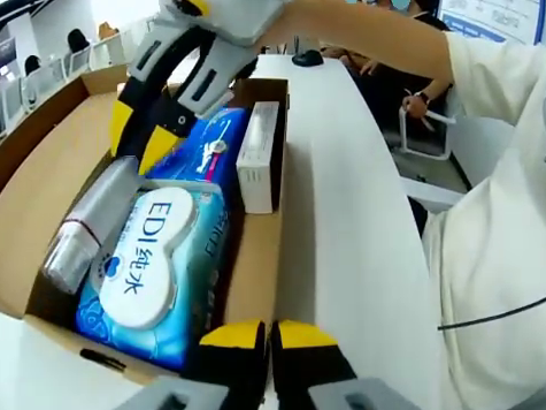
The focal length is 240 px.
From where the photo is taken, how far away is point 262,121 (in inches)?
9.27

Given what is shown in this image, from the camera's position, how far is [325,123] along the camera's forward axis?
0.37m

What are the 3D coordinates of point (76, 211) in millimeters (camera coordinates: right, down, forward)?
(-135, 3, 127)

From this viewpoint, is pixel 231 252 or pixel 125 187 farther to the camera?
pixel 231 252

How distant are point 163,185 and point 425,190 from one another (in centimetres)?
43.2

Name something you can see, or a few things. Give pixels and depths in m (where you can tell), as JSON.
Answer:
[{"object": "small white carton", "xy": [258, 160], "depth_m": 0.195}, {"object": "grey bottle", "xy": [91, 229], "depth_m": 0.128}, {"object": "open cardboard shoe box", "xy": [5, 212]}, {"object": "white table", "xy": [338, 224], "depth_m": 0.241}]

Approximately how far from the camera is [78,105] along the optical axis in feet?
0.82

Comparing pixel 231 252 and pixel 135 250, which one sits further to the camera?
pixel 231 252

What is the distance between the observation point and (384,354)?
15.7cm

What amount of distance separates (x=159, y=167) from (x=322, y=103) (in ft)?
1.09

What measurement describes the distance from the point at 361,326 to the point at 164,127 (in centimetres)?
21.9

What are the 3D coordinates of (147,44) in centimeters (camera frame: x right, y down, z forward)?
(-9.0, -12.1, 13.2)

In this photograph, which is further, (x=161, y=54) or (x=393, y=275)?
(x=393, y=275)

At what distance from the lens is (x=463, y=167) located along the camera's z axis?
1.45m

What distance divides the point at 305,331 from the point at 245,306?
0.10 meters

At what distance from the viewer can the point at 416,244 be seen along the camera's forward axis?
22.6cm

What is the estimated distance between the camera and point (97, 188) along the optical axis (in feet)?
0.47

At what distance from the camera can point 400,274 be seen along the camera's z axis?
0.670ft
